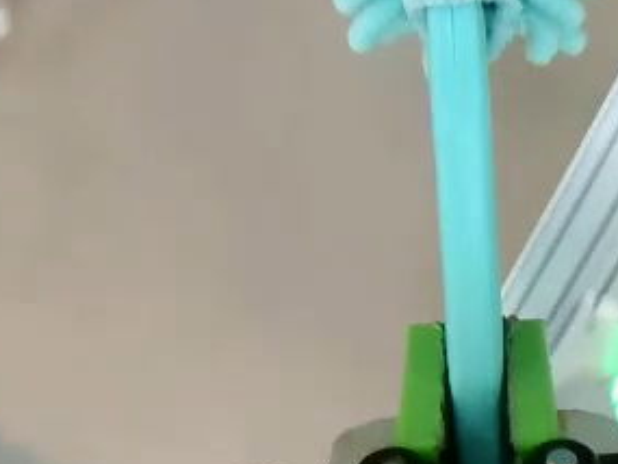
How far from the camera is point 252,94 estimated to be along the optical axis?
1.748 feet

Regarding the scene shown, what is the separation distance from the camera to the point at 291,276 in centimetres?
57.0

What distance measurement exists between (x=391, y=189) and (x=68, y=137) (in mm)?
248

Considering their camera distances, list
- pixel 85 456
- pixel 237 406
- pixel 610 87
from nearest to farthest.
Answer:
pixel 610 87
pixel 237 406
pixel 85 456

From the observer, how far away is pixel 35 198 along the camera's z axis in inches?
23.78

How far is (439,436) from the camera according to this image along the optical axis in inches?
4.61

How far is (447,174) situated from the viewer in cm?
12.3

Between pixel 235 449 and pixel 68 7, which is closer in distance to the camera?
pixel 68 7

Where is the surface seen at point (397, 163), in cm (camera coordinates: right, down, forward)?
(5.9, -4.5, 52.3)

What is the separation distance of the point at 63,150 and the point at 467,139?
0.512 meters

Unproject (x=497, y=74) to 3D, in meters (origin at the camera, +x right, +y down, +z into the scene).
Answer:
(0.120, -0.101, 0.488)

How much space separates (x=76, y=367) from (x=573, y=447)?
0.596 m

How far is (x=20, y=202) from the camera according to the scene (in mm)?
610

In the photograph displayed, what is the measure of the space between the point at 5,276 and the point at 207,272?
0.621 ft

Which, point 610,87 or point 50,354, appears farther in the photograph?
point 50,354

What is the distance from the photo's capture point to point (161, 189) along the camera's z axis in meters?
0.573

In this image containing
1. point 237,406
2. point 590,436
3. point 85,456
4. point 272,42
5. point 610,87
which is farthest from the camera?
point 85,456

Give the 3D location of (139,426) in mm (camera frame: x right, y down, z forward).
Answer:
(-146, 165, 650)

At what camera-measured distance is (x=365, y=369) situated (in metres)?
0.581

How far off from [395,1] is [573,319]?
600 mm

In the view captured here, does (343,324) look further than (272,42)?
Yes

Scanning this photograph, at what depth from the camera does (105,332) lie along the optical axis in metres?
0.628

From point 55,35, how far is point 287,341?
28.5 centimetres
